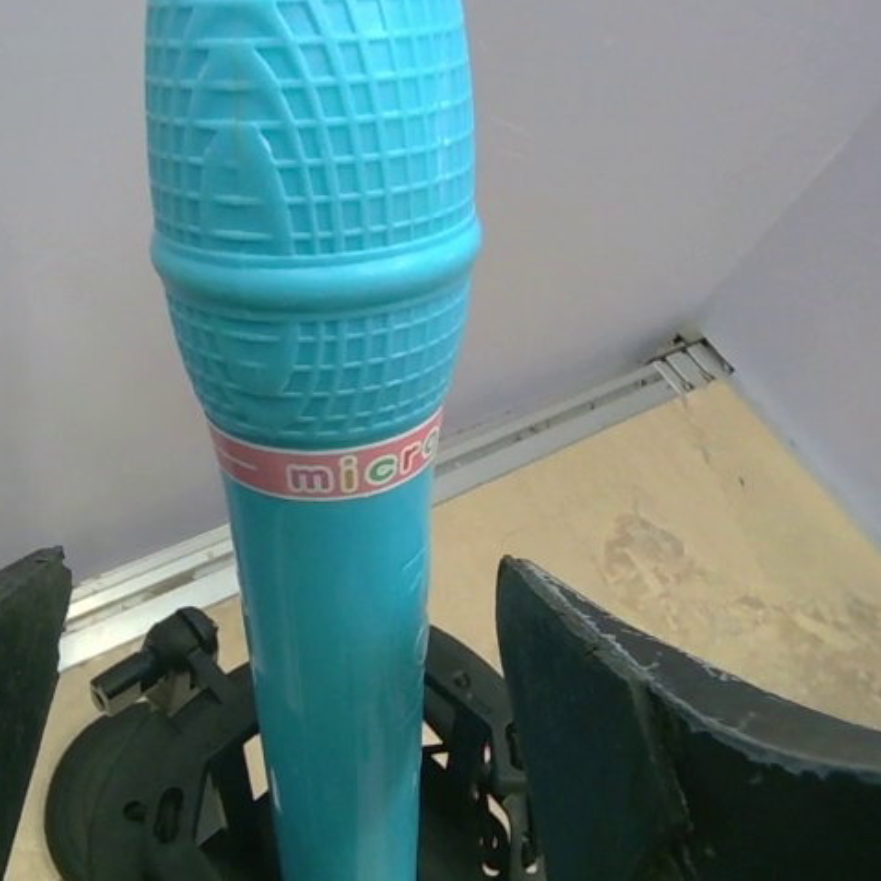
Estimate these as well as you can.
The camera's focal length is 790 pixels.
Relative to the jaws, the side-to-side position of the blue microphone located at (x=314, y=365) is 0.7 cm to the right.
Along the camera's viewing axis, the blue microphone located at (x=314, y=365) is 9.7 cm out.
